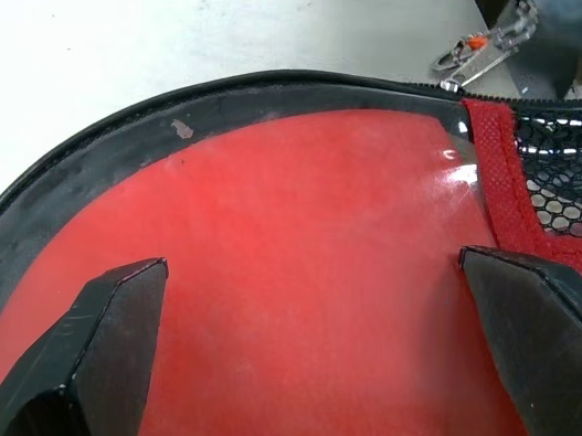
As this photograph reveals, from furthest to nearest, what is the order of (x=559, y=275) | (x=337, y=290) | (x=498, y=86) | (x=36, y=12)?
(x=36, y=12), (x=498, y=86), (x=337, y=290), (x=559, y=275)

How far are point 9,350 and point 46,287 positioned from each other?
0.017m

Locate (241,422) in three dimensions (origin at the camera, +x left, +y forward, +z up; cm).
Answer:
(1.1, 9.7, -4.6)

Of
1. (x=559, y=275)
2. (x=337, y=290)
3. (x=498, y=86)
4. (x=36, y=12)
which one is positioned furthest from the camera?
(x=36, y=12)

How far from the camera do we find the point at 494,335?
91mm

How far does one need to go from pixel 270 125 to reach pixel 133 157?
0.042 meters

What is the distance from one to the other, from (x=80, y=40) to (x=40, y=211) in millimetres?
94

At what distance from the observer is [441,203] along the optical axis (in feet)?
0.382

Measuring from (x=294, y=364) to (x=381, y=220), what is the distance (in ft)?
0.143

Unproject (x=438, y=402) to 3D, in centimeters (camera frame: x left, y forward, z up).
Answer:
(-3.2, 9.6, -4.0)

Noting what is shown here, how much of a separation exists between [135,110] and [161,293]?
63mm

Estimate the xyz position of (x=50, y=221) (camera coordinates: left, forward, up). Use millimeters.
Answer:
(68, 121, -1)

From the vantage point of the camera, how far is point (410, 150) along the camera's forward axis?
124 millimetres

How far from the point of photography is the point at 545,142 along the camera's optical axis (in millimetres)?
119

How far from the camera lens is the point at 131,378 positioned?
0.077 metres

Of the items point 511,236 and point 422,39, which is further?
point 422,39

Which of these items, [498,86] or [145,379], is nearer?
[145,379]

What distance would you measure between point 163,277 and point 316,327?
0.125ft

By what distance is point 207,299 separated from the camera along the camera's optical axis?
0.110 metres

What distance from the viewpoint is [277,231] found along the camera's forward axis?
0.385ft

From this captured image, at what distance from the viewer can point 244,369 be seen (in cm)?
10.1

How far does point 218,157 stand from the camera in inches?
5.10

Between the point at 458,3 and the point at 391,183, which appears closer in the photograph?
the point at 391,183
